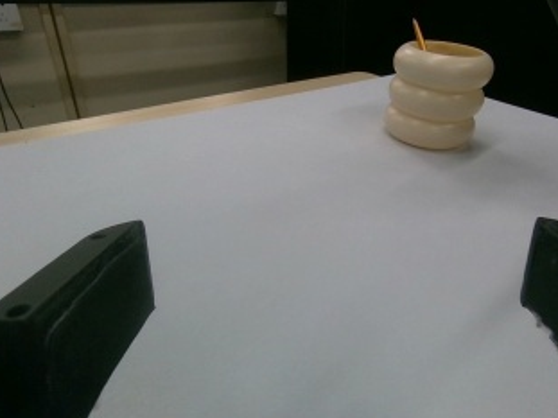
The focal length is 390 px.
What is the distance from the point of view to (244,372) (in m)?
0.191

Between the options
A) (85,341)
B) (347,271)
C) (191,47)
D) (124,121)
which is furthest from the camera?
(191,47)

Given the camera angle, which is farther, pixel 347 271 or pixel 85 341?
pixel 347 271

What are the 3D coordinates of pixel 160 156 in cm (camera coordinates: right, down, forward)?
(-11.3, -5.0, 37.8)

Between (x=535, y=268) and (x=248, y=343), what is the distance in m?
0.153

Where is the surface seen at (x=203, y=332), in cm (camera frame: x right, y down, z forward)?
(-4.0, 6.6, 21.0)

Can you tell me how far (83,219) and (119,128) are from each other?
0.575ft

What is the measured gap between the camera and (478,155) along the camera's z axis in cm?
41.7

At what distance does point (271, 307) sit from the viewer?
8.90 inches

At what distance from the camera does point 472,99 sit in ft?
1.288

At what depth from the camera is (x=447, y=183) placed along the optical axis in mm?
360

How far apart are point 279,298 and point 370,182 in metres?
0.169

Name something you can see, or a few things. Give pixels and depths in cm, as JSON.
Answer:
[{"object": "holder", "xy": [440, 95], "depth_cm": 38.8}]

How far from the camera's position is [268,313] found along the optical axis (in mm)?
223

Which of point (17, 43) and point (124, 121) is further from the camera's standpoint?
point (17, 43)

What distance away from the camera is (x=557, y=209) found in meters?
0.329

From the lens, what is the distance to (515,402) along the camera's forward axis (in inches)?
7.10
